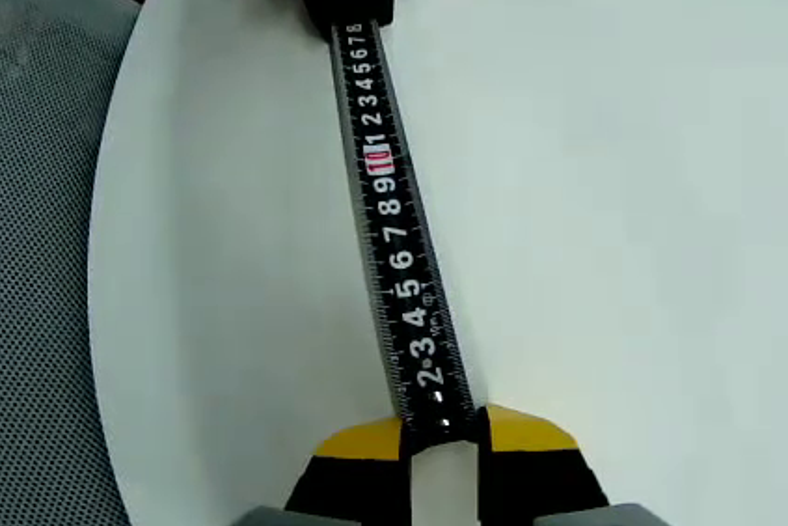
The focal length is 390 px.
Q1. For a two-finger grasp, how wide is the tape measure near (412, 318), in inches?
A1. About 0.9 in.

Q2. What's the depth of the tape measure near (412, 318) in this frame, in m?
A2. About 0.125 m.

